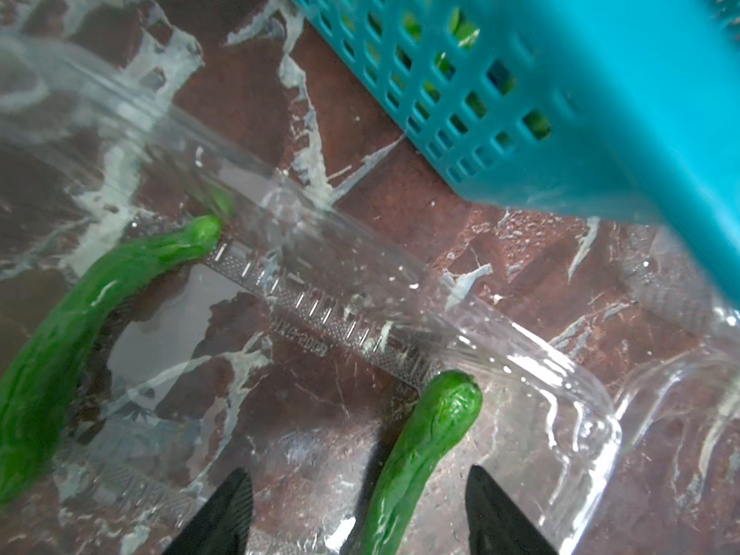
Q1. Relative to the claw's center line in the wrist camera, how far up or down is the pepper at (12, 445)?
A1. up 0.3 centimetres

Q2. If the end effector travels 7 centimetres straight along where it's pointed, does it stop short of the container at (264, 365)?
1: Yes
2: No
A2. 2

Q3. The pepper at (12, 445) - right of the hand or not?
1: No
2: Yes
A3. 1

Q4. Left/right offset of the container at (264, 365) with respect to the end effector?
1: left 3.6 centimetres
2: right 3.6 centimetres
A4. 1

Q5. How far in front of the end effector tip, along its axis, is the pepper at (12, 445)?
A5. 0.9 centimetres

